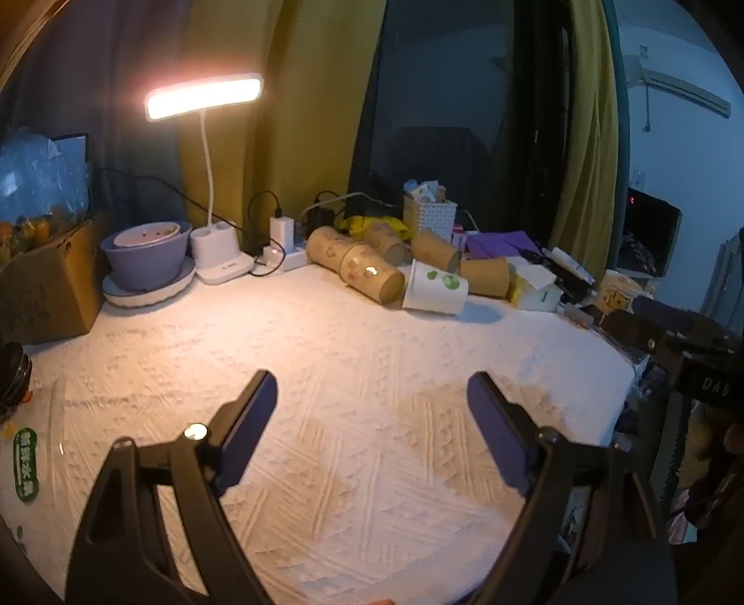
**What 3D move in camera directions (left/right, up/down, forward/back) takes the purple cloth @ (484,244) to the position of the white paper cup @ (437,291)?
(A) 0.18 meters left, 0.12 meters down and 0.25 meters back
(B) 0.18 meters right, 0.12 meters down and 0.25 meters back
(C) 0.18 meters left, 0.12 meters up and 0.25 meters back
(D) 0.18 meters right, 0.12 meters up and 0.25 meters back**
(A)

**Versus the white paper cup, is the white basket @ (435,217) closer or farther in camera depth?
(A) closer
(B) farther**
(B)

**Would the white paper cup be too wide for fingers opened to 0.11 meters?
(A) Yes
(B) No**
(B)

